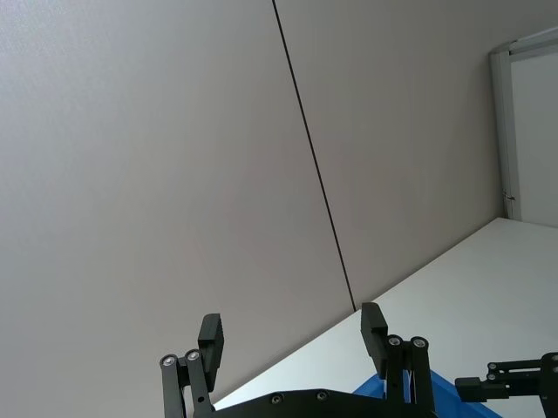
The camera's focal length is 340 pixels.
Prompt: Not the pixel distance, the real one: how far is the point at (243, 59) from the point at (380, 132)?
Response: 0.260m.

Prompt: Give me the difference in range between the point at (380, 132) and the point at (230, 111), the first being farther.
Response: 0.122m.

Prompt: Depth order question: does the point at (124, 169) come after the point at (514, 246) going away from the camera? Answer yes or no.
Response: No.

Prompt: Need depth of the point at (85, 384) from the camera.
Response: 0.413m.

Prompt: Please verify whether the lens is less than 0.75m from the point at (134, 395). Answer yes or no.
Response: Yes.

Prompt: Compute the norm of the vector from the point at (230, 111) to the point at (134, 395).
Response: 0.395m.

Prompt: What's the depth of the point at (243, 59) in this frame?
Response: 0.456m.

Prompt: Estimate the real-world distance between the point at (514, 246) and the point at (85, 384).
Response: 0.736m.

